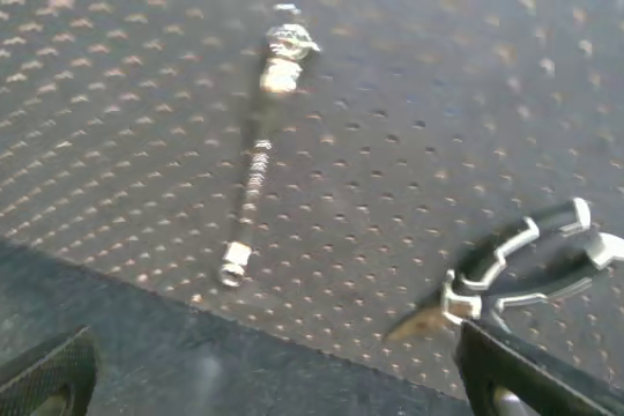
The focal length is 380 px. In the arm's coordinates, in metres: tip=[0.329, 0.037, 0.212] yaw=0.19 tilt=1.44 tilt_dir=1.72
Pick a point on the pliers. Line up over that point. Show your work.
Pliers: at (562, 276)
Where the gripper would land: below the image
Offset right in the image ≈ 0.196 m
Offset up in the image ≈ 0.123 m
Image right, in the arm's axes = (cos(yaw), sin(yaw)) = (cos(0.19), sin(0.19)) = (0.982, 0.189)
Image up, in the arm's axes = (-sin(yaw), cos(yaw)) = (-0.189, 0.982)
Move = offset right × image right + offset up × image up = 0.196 × (0.982, 0.189) + 0.123 × (-0.189, 0.982) = (0.169, 0.158) m
New position = tip + move = (0.329, 0.037) + (0.169, 0.158) = (0.498, 0.195) m
Distance to move = √(0.169² + 0.158²) = 0.231 m
Lined up already (within 0.02 m)? 0.231 ≥ 0.02, so no
